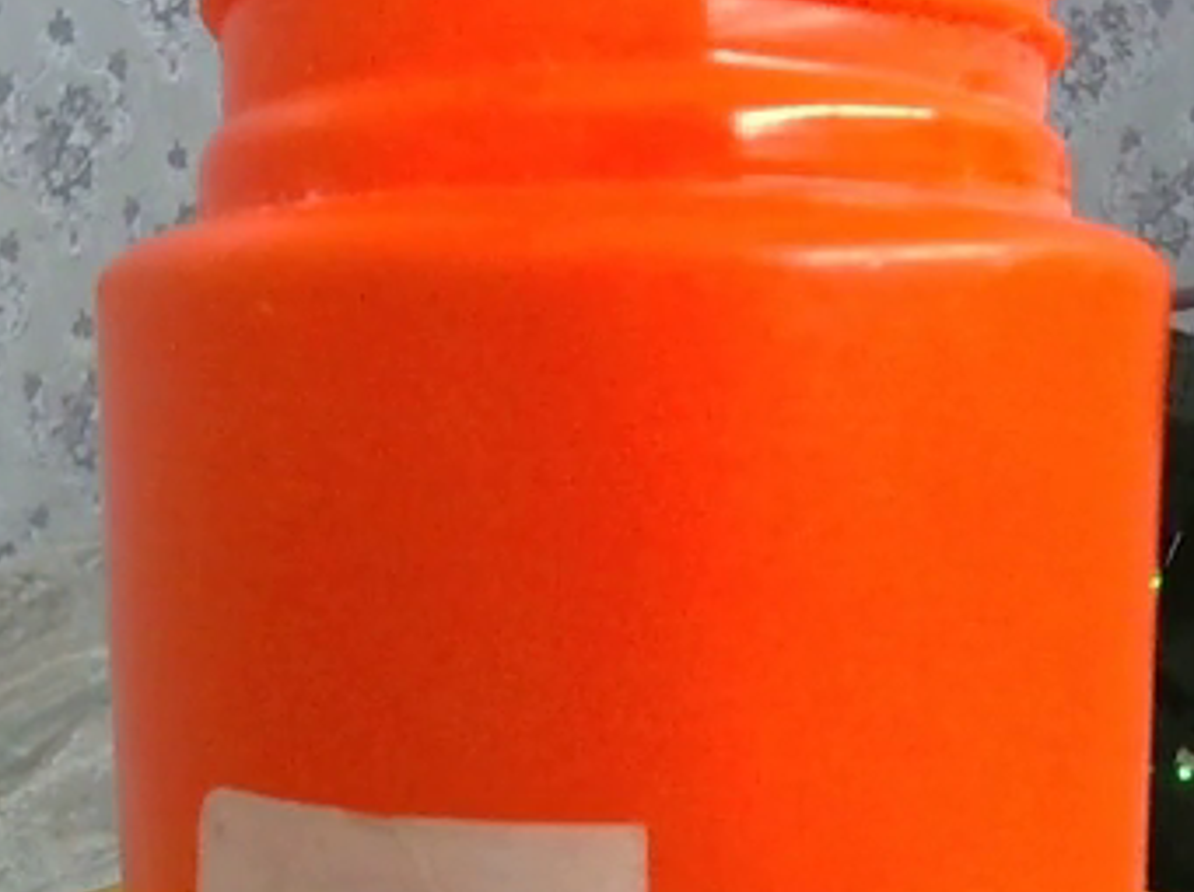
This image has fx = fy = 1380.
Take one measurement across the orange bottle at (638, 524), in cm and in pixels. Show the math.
Physical span ≈ 4.4 cm
Edge pixels: (110, 524), (1153, 524)
Span in the image = 1153 - 110 = 1043 px
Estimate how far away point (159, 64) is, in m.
0.595
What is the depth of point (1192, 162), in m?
0.647
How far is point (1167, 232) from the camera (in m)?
0.663
